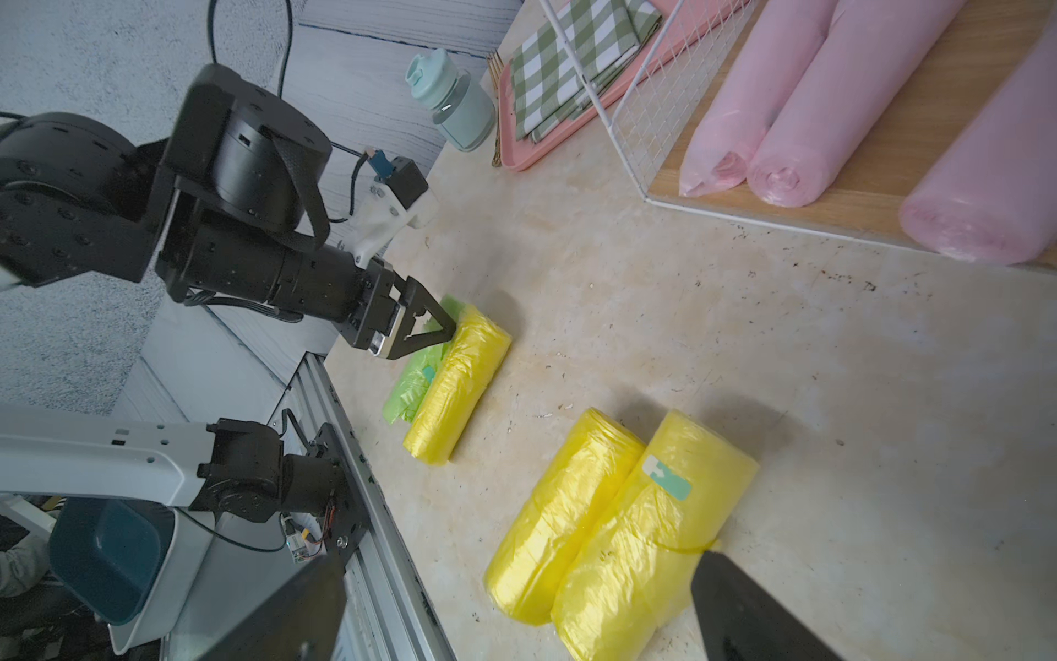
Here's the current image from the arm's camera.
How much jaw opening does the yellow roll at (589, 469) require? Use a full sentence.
To fit around the yellow roll at (589, 469), the fingers should spread 4.3 cm.

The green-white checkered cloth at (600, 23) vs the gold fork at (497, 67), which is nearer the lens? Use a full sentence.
In the depth comparison of the green-white checkered cloth at (600, 23) and the gold fork at (497, 67), the closer one is the green-white checkered cloth.

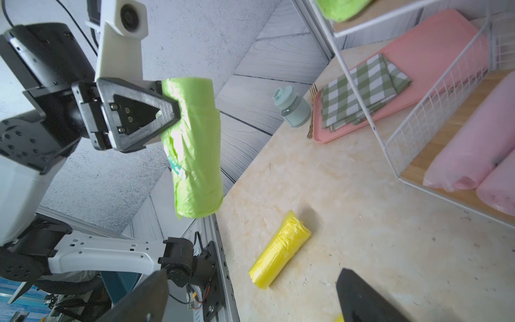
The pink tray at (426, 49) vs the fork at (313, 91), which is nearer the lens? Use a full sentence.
In the depth comparison of the pink tray at (426, 49) and the fork at (313, 91), the closer one is the pink tray.

